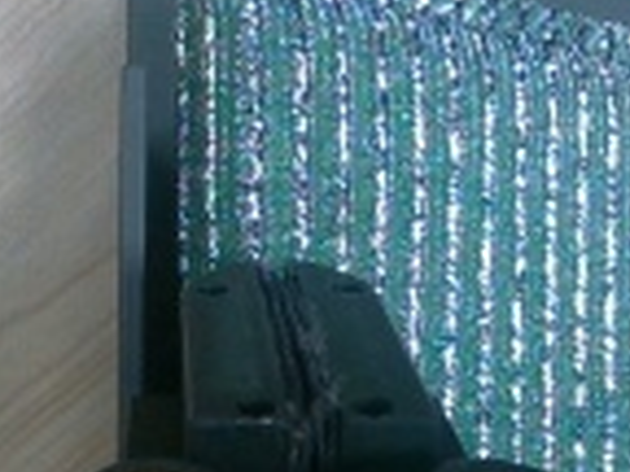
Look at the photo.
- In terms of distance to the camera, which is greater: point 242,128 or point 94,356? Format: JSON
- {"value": "point 94,356"}
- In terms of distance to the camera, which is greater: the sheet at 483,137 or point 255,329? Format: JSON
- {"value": "sheet at 483,137"}
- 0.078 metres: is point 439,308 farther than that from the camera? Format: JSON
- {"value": true}
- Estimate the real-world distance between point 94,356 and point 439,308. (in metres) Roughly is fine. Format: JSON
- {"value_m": 0.06}
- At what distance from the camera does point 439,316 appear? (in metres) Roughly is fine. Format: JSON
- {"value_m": 0.13}
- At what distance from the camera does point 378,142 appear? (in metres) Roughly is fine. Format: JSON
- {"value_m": 0.13}
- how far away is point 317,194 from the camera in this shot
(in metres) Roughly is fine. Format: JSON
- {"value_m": 0.13}
